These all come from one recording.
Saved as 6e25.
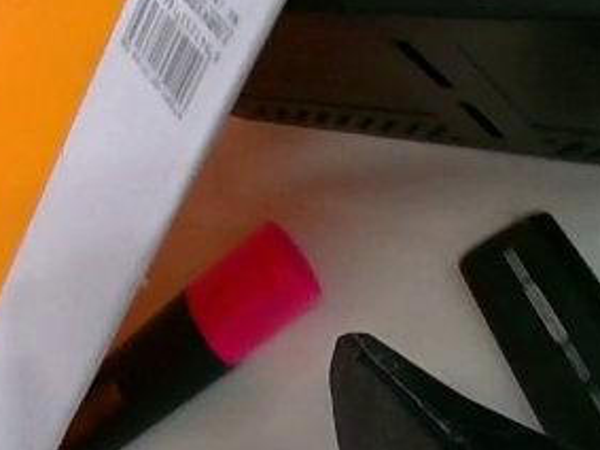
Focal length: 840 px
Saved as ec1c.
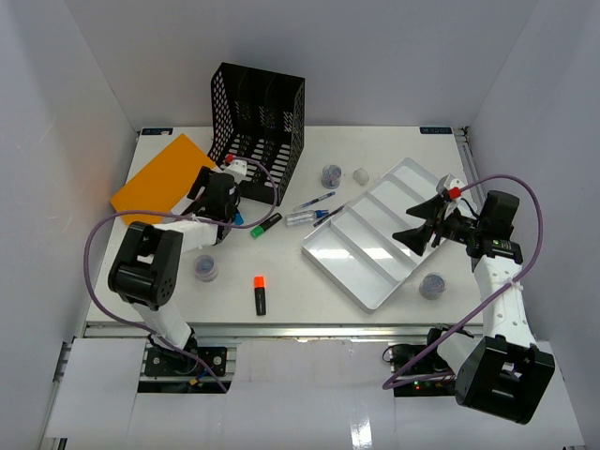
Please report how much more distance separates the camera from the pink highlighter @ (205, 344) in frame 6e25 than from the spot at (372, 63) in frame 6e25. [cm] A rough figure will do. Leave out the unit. 6
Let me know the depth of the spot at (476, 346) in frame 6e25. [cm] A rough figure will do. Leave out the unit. 21
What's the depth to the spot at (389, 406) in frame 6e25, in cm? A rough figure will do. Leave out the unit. 11
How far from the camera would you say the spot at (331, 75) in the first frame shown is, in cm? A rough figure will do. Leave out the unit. 18
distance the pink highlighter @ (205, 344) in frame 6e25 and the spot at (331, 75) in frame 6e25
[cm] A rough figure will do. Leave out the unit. 9
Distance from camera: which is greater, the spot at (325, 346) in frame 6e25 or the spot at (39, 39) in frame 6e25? spot at (325, 346) in frame 6e25
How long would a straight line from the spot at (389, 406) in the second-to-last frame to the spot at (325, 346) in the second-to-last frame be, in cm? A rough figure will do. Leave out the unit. 11
